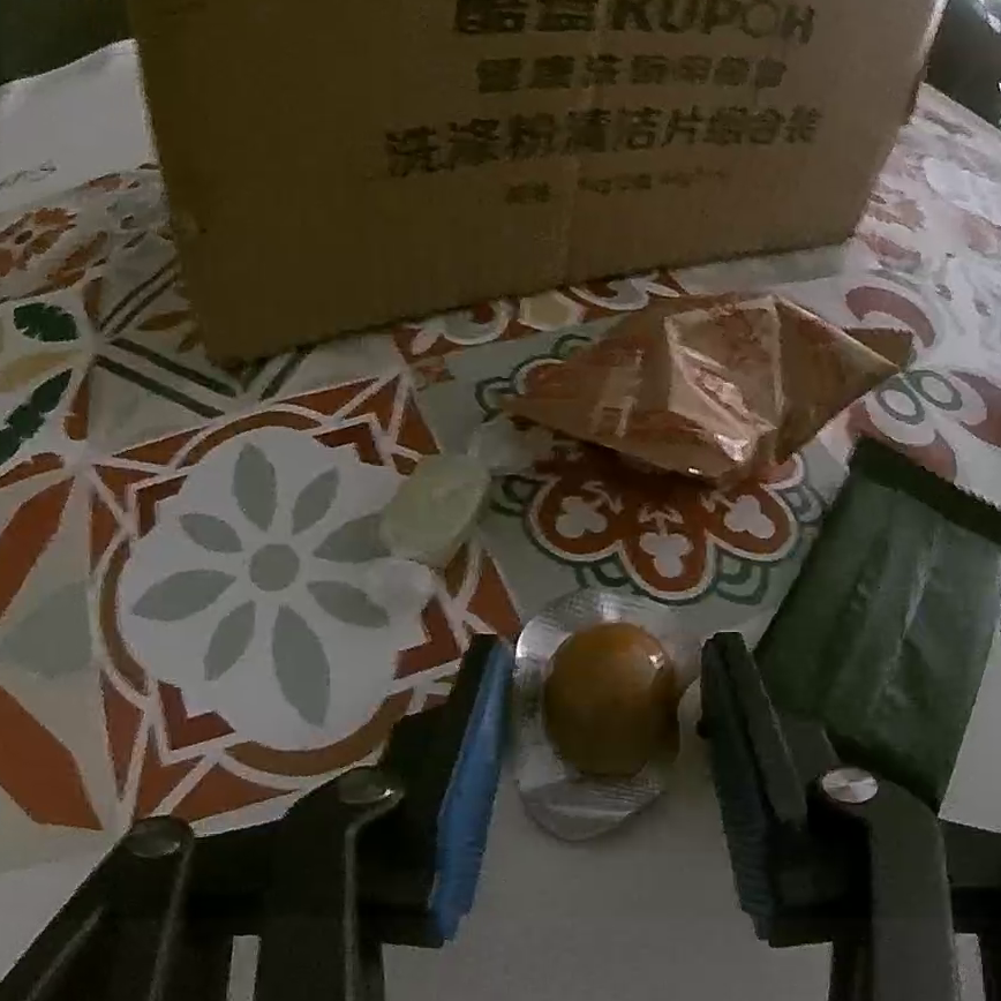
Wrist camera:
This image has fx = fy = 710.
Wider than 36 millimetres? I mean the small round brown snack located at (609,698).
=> no
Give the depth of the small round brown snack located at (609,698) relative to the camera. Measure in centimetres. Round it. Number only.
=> 11
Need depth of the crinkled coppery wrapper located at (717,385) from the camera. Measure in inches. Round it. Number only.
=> 6
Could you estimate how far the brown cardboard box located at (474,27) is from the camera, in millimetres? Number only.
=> 129
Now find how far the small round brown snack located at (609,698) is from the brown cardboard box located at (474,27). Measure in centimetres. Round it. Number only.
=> 14
